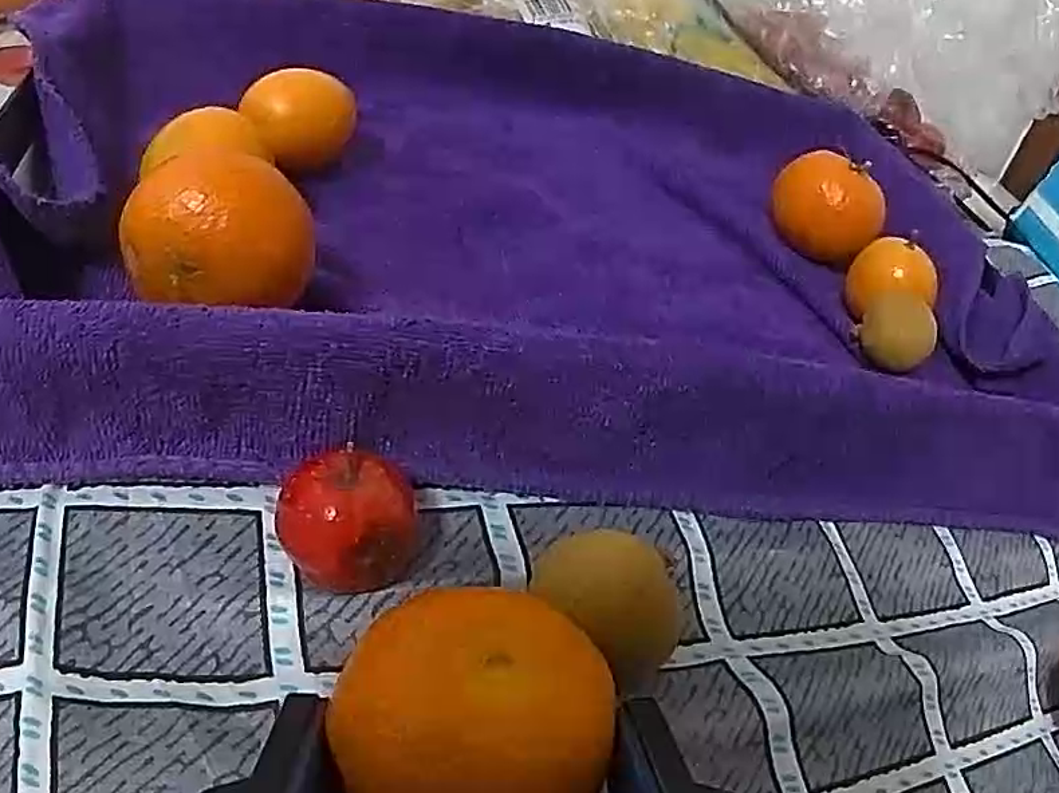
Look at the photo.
Imagine sliding the purple towel-lined tray at (618,410) to where the large orange at (471,725) is: how far left/right, up/down and forward/back does it go, by the camera's axes?
28 mm to the left, 46 mm down and 53 mm back
If the robot picked up the purple towel-lined tray at (618,410), would it need to carry it left or right to reach the red fruit at (346,517)?
left
Based on the image, is the red fruit at (346,517) more than 50 mm across? Return a boolean.
false
Which way does the purple towel-lined tray at (618,410) have to go in the picture to reach the greenish-brown fruit at (605,604)? Up or down?
down
The red fruit at (346,517) doesn't move. Which way, right or left, does the greenish-brown fruit at (605,604) need to travel in the image to reach it?
left
